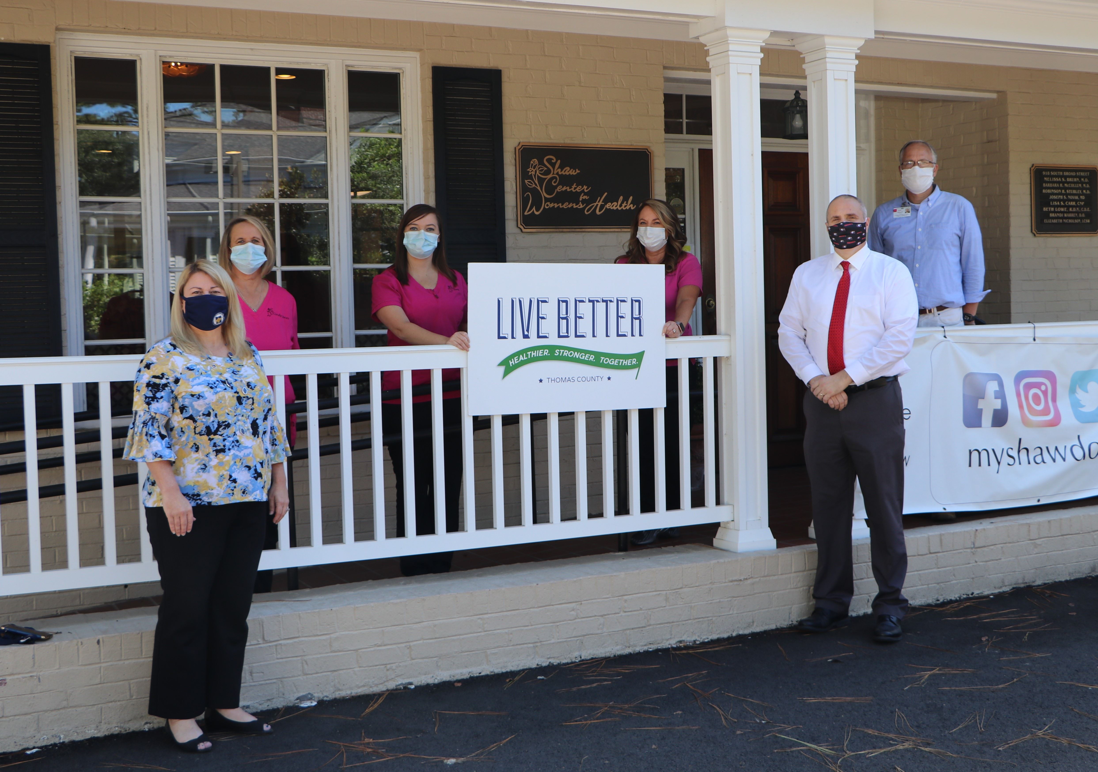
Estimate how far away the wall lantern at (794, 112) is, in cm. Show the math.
Endpoints: (795, 90), (795, 139)
True size: about 32.0 cm
Apparent size = 139 - 90 = 49 px
Focal length: about 1040 px
Depth = focal length * true size / apparent size = 1040 * 32.0 / 49 = 679.2 cm
